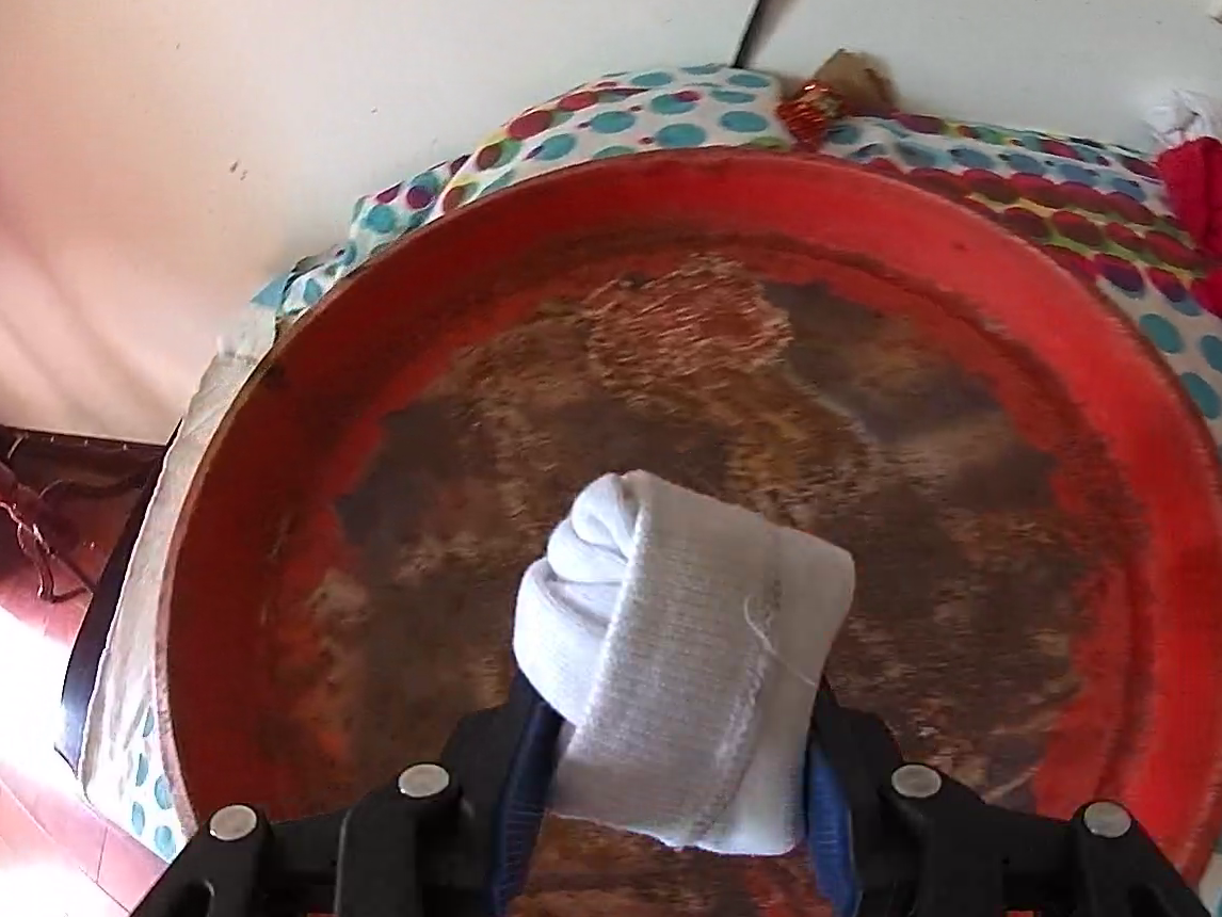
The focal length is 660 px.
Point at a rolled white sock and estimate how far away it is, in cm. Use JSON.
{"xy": [679, 652], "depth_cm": 8.9}
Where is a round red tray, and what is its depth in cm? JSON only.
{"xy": [1148, 428], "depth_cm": 16.9}
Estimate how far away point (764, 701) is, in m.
0.090
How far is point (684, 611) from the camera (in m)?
0.090
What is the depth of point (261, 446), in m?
0.202
